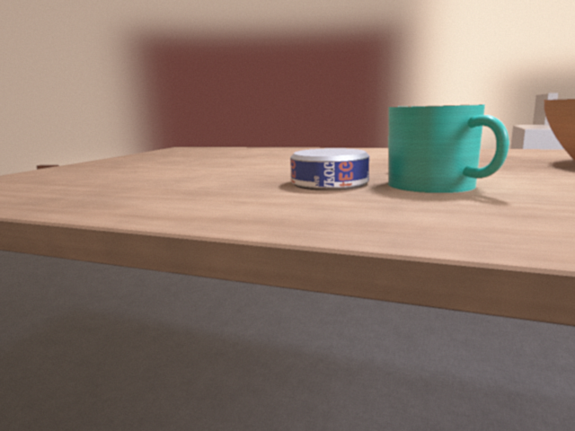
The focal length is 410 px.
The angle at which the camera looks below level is 15°.
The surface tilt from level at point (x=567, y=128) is 63°.
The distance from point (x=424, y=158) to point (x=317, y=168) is 4.0 inches.
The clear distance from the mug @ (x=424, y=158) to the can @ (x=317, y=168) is 0.8 inches.
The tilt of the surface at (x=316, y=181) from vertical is 0°.
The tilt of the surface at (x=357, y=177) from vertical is 0°.
